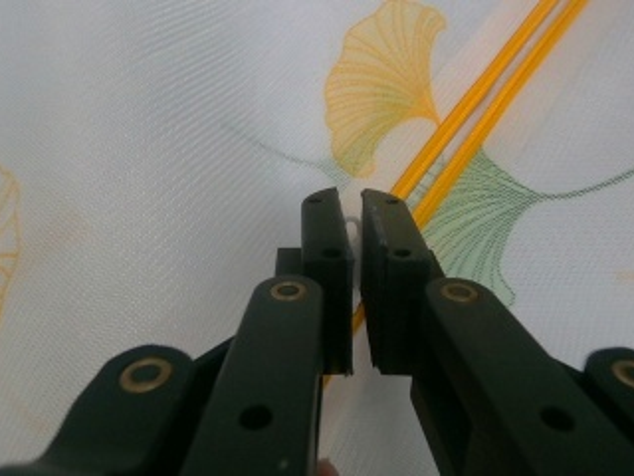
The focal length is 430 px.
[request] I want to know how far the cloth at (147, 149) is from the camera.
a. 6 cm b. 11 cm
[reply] b.
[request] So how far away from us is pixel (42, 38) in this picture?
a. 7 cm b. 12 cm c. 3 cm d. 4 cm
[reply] b.
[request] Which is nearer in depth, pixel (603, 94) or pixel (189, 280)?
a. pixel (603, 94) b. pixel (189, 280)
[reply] b.
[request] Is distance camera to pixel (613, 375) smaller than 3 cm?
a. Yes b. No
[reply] b.
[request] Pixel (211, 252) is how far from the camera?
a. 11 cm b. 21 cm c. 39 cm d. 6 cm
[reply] a.
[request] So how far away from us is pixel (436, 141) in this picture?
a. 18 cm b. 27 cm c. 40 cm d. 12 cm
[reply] d.
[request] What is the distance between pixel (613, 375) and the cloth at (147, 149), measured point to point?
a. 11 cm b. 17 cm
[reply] a.
